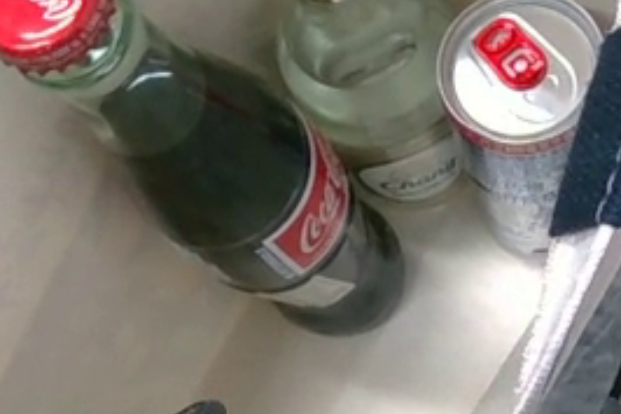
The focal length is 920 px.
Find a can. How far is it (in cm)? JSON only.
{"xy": [519, 54], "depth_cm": 28.0}
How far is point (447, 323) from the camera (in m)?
0.402
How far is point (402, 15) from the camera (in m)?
0.286
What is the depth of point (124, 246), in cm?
30.3
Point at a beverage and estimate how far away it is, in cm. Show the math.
Location: (248, 190)
Edge pixels: (142, 191), (251, 75)
Size in pixels = sqrt((251 - 142)^2 + (191 - 75)^2) = 159 px
Physical size: about 4.4 cm
Depth = focal length * physical size / size in pixels = 920 * 4.4 / 159 = 25.5 cm
